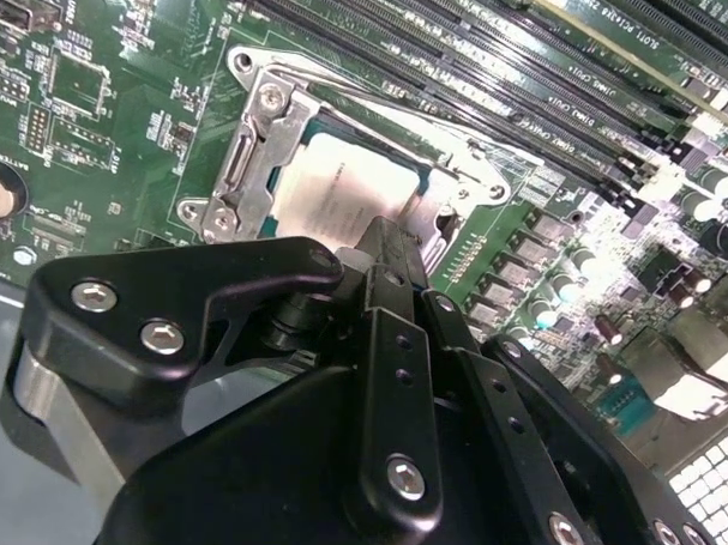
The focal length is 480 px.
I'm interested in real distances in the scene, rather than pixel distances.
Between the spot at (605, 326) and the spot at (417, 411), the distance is 0.146 m.
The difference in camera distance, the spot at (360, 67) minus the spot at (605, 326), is -0.048 m.
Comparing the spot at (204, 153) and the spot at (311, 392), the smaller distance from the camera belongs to the spot at (311, 392).
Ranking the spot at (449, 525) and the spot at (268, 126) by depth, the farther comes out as the spot at (268, 126).
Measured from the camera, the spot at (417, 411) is 0.079 m away.
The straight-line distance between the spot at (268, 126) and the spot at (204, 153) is 0.026 m.
